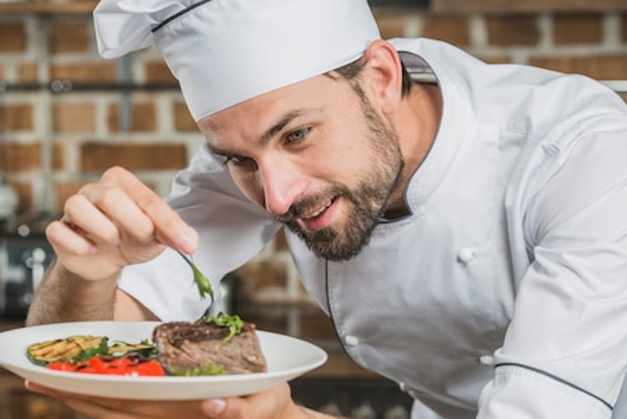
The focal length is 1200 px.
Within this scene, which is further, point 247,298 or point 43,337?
point 247,298

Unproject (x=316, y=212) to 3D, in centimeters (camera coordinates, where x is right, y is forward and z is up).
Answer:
(0, 130, 0)

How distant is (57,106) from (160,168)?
0.27 m

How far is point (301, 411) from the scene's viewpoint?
41.0 inches

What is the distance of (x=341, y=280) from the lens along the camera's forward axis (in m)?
1.52

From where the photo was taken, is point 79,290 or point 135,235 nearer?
point 135,235

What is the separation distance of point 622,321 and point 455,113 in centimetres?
34

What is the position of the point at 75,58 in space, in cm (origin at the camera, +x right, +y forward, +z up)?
(-53, 265, 33)

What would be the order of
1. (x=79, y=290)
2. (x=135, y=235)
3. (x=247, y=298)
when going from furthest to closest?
(x=247, y=298), (x=79, y=290), (x=135, y=235)

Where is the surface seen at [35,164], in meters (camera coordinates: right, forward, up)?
(-0.62, 2.67, 0.10)

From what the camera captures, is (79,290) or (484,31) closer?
(79,290)

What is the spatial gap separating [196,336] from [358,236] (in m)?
0.31

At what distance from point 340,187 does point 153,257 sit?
0.23 m

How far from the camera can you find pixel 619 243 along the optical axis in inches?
48.2

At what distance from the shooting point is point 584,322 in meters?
1.20

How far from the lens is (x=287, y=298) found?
8.74ft

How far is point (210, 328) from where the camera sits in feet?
3.59

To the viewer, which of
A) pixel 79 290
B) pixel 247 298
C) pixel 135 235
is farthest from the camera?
pixel 247 298

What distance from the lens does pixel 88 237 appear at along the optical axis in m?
1.19

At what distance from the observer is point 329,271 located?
5.04ft

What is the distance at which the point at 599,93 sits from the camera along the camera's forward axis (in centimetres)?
141

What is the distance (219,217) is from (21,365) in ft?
2.25

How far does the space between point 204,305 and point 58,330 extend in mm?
427
